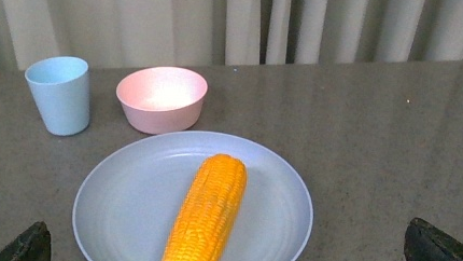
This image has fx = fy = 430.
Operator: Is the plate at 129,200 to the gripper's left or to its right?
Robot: left
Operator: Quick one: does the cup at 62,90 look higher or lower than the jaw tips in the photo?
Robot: higher
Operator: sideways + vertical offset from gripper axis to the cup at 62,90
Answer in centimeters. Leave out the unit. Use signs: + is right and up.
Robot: [-15.9, -13.6]
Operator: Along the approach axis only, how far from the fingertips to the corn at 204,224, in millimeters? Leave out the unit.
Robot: 193
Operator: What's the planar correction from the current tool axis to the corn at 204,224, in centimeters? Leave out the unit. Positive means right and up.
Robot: [0.2, -17.0]
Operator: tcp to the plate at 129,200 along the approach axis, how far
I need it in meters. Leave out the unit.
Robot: 0.268
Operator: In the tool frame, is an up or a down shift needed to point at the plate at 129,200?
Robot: down
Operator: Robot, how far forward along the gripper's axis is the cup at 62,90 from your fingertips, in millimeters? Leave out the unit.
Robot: 385
